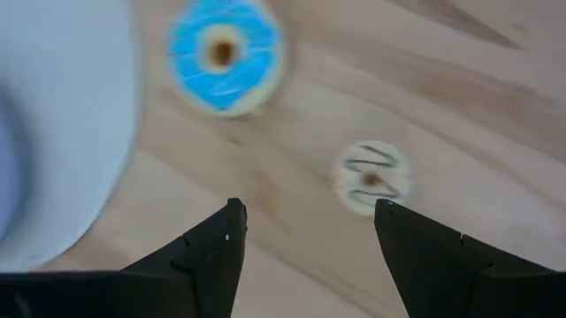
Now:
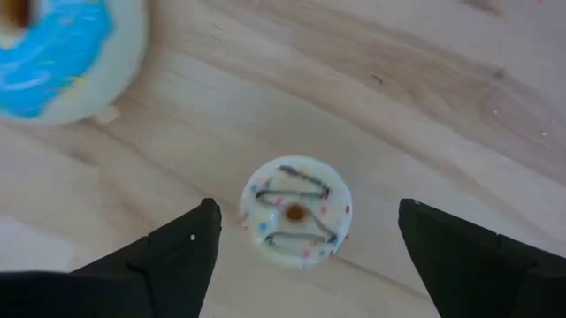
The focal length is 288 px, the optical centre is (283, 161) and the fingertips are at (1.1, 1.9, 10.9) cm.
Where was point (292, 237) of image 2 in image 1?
[367, 194]
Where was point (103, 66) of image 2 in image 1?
[263, 83]
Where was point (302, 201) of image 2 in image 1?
[375, 171]
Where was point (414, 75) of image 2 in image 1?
[457, 91]
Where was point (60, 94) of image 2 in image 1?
[240, 98]
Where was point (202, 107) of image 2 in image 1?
[312, 110]
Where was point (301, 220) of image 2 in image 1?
[373, 183]
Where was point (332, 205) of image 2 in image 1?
[397, 172]
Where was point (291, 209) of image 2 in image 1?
[367, 176]
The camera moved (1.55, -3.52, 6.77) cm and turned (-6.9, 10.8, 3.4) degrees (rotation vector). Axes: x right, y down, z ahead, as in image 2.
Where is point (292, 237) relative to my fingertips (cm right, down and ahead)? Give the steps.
In image 1: (367, 194)
Lens distortion: small
Without the rotation = (367, 194) rotated by (6.9, -10.8, -3.4) degrees = (311, 155)
Disparity in y = 155 - 237 = -82 px
Pixels from centre = 155 - 161 = -6 px
Depth = (focal length * move down - pixels from centre * move ahead) / disparity = (288 * (-3.52) - (-6) * 6.77) / (-82) = (-1013.76 - (-40.62)) / (-82) = -973.14 / (-82) = 11.9 cm
Right of the camera = (x - centre x) * depth / focal length = (292 - 283) * 11.9 / 288 = 0.4 cm
Down from the camera = (y - centre y) * depth / focal length = (237 - 161) * 11.9 / 288 = 3.1 cm
From the fingertips = (right, down, depth) - fingertips = (0.4, 3.1, 11.9) - (1.1, 1.9, 10.9) = (-0.7, 1.2, 1.0) cm
Between the fingers? maybe
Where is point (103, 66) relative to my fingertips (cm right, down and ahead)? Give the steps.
In image 1: (263, 83)
Lens distortion: small
Without the rotation = (263, 83) rotated by (6.9, -10.8, -3.4) degrees = (199, 44)
Disparity in x = 199 - 103 = 96 px
Pixels from centre = 199 - 283 = -84 px
Depth = (focal length * move right - pixels from centre * move ahead) / disparity = (288 * 1.55 - (-84) * 6.77) / 96 = (446.4 - (-568.68)) / 96 = 1015.08 / 96 = 10.6 cm
Right of the camera = (x - centre x) * depth / focal length = (103 - 283) * 10.6 / 288 = -6.6 cm
Down from the camera = (y - centre y) * depth / focal length = (66 - 161) * 10.6 / 288 = -3.5 cm
From the fingertips = (right, down, depth) - fingertips = (-6.6, -3.5, 10.6) - (1.1, 1.9, 10.9) = (-7.7, -5.4, -0.3) cm
Between the fingers? no
